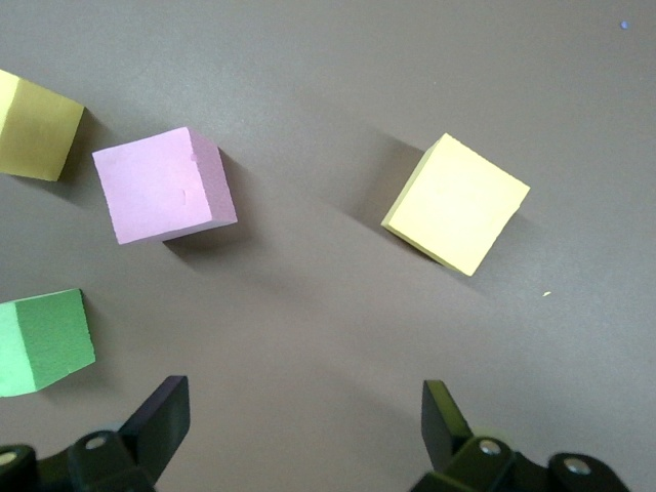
Input: Shift the hand to face the pink block @ x=165, y=185: how much over and up or down? In inches, please.
Output: Correction is 3.6 inches left and 3.7 inches up.
Input: Say how far the tool tip is from the green block @ x=46, y=343. In inches, please.
Output: The green block @ x=46, y=343 is 8.4 inches away.
Input: Work out how the tool tip must move in its own frame to touch the yellow block @ x=458, y=200. In inches, please.
Output: 3.4 inches right, 3.4 inches up and 3.0 inches forward.
Input: Project the fingertip-to-pink block @ x=165, y=185 vector onto the approach axis: how long is it? In inches, please.
Output: About 3.4 inches along the axis.
